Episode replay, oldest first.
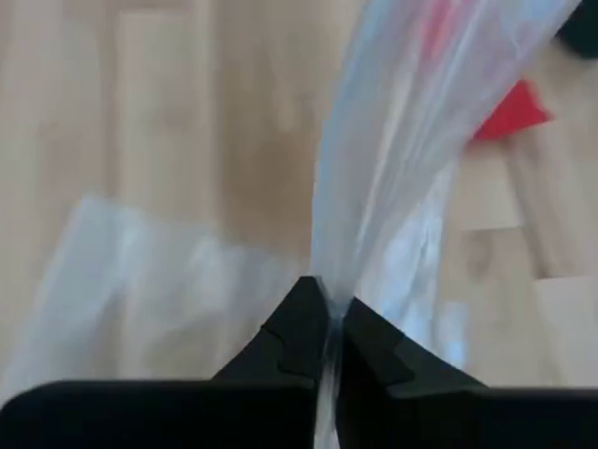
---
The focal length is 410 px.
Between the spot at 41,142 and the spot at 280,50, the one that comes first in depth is the spot at 41,142.
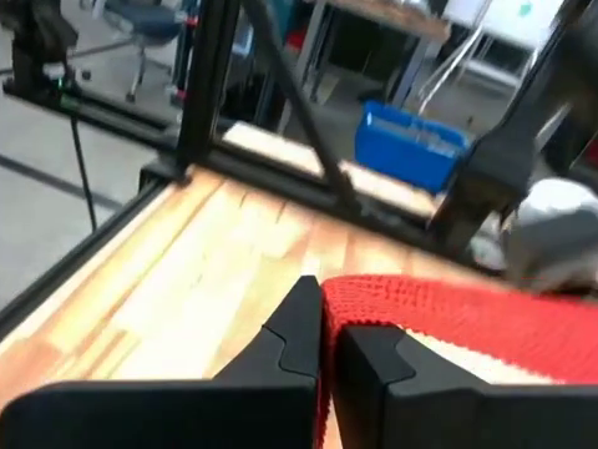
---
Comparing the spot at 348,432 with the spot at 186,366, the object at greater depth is the spot at 186,366.
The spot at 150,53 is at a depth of 273 cm.
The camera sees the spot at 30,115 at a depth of 203 cm.
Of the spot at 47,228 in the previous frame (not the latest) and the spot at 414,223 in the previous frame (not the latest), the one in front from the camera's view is the spot at 47,228 in the previous frame (not the latest).
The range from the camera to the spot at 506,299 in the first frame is 21 cm.
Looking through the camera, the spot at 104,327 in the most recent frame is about 31 cm away.
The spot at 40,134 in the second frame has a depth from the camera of 193 cm.
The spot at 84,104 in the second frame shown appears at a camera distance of 56 cm.
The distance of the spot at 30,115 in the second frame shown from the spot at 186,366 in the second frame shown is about 227 cm.
